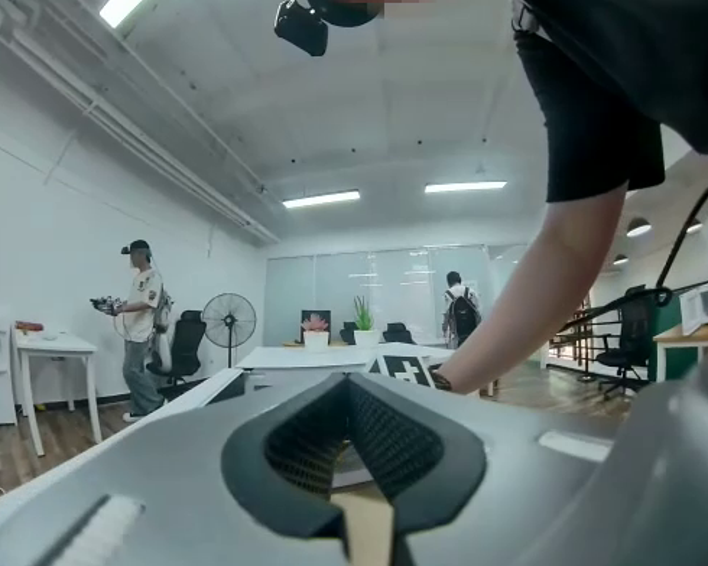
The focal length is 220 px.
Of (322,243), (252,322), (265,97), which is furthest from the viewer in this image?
(322,243)

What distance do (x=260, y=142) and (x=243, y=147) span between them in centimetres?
34.8

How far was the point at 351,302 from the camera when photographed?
415.0cm

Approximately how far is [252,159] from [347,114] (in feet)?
6.218

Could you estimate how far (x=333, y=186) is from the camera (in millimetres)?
4028

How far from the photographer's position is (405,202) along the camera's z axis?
4.327m

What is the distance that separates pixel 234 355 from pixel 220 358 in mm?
272

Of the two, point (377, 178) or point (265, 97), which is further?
point (377, 178)

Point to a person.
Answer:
[137, 318]

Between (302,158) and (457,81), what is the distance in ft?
8.791

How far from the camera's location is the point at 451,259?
4041 millimetres

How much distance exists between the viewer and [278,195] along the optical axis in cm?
419.7

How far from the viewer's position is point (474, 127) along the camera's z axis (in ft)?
8.810

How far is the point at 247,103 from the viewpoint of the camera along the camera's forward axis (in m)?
2.236

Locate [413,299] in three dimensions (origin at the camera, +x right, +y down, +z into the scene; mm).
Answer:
(1125, 317, 4013)

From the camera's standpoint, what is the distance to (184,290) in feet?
8.792

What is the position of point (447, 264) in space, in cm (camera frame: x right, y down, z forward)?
(180.9, -34.3, 403.3)

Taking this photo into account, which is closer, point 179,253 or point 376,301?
point 179,253
